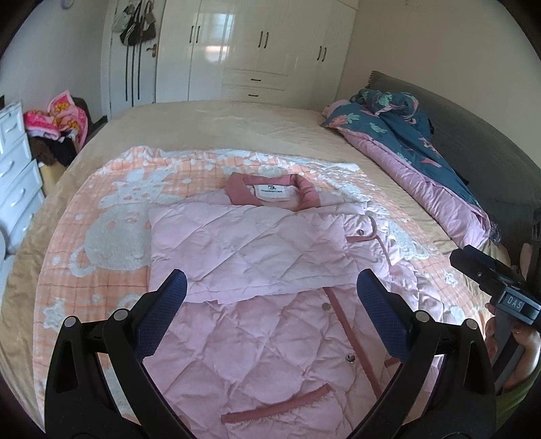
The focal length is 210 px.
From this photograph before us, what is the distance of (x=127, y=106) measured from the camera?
7.152ft

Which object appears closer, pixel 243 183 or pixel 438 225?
pixel 243 183

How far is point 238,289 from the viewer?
0.270 metres

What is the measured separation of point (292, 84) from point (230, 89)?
2.630 feet

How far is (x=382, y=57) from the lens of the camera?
5.336 feet

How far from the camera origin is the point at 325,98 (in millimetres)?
2555

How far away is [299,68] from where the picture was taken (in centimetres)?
216.5

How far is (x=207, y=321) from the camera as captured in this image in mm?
253

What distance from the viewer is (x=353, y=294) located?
0.335 metres

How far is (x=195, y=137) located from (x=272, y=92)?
6.578 ft

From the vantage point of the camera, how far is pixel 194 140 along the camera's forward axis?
0.760 meters

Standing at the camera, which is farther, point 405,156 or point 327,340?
point 405,156

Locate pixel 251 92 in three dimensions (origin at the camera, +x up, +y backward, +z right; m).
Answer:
(1.522, -2.243, -0.236)

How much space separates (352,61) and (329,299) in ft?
9.891

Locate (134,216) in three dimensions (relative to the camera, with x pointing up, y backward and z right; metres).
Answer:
(-0.003, -0.396, -0.305)

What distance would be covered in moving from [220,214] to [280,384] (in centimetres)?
28.3

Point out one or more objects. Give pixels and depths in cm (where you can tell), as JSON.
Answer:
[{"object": "grey headboard", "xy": [473, 135]}, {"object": "pink quilted jacket", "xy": [257, 290], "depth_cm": 27.6}]

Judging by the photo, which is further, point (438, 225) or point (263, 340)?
point (438, 225)
